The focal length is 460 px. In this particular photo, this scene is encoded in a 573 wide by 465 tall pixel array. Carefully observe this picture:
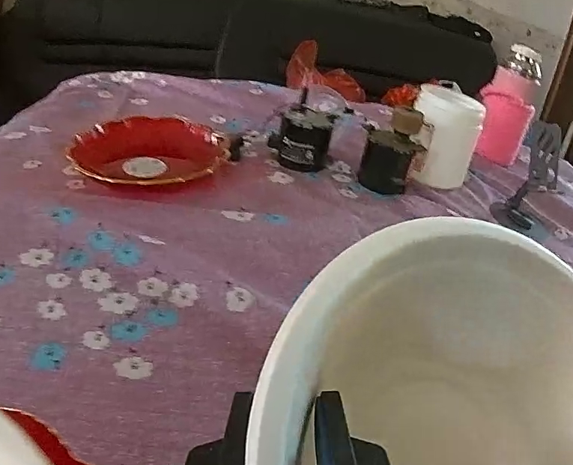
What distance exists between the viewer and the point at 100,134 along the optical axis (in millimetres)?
463

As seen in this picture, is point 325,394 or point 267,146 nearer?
point 325,394

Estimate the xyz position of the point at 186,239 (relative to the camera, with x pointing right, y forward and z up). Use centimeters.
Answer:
(-8.0, 36.1, -0.5)

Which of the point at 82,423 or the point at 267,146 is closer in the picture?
the point at 82,423

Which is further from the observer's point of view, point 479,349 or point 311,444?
point 479,349

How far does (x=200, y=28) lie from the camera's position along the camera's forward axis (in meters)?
1.42

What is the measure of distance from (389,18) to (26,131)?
4.438 ft

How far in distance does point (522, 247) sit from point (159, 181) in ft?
1.05

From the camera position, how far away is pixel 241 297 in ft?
1.04

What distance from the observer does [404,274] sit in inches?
5.09

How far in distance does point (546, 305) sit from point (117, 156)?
43.7 cm

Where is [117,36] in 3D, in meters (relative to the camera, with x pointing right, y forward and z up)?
(-0.564, 1.387, 0.677)

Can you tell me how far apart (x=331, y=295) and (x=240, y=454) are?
0.145 ft

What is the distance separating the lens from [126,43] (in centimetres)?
140.4

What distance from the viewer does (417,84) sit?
1.51m

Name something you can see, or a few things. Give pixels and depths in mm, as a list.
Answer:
- white bowl [472,372]: 140 mm
- tablecloth [112,260]: 328 mm

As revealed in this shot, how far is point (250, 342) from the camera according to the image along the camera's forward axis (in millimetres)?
284

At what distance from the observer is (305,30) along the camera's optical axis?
4.745 ft
